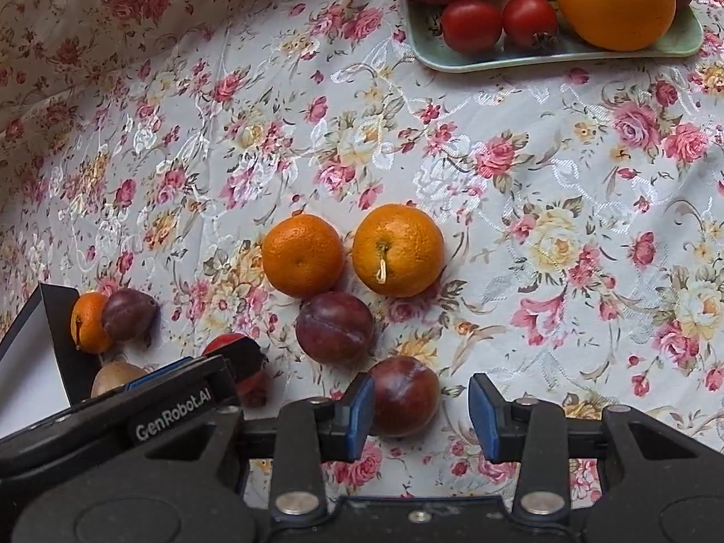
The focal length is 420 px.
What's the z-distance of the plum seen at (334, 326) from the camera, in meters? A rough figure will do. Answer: About 0.18 m
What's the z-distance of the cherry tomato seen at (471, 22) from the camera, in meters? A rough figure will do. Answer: About 0.19 m
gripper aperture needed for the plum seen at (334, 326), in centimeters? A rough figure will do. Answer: About 4 cm
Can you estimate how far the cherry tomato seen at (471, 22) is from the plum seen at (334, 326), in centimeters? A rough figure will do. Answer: About 17 cm
